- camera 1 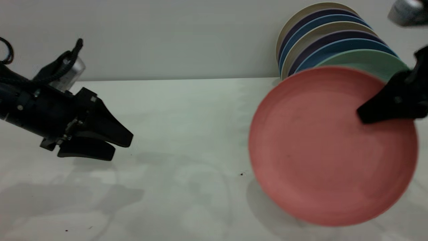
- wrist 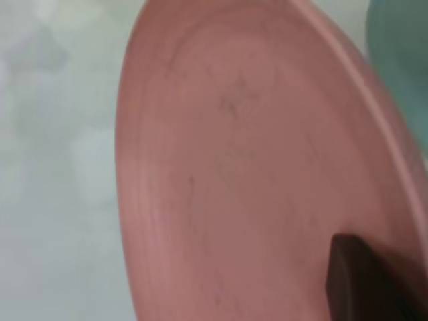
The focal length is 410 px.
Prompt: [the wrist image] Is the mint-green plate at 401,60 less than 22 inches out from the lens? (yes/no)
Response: yes

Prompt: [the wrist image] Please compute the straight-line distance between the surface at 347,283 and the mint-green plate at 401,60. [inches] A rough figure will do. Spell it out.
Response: seven inches

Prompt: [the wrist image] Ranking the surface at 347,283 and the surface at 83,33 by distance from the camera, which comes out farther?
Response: the surface at 83,33

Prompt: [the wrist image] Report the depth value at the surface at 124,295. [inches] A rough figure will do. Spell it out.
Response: thirteen inches

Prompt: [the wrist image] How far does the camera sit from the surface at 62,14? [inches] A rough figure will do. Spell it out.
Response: sixteen inches

